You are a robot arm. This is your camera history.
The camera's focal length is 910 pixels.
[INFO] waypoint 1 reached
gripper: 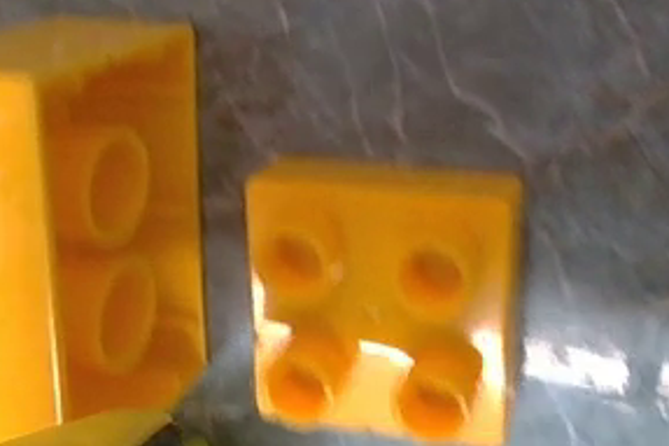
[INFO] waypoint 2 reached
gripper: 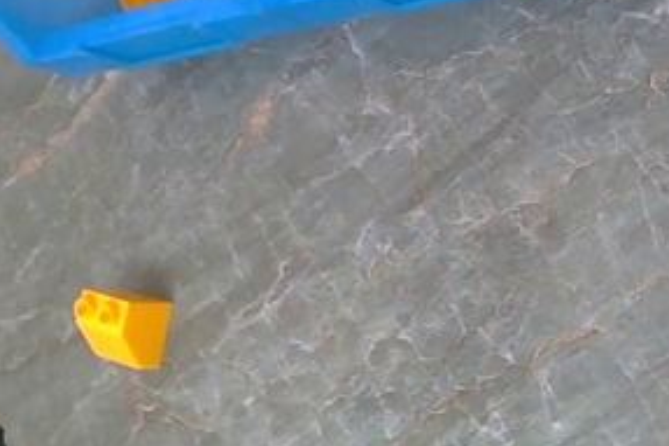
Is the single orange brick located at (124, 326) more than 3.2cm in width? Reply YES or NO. YES.
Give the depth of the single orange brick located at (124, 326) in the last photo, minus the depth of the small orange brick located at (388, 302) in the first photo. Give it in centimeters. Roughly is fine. 31cm.
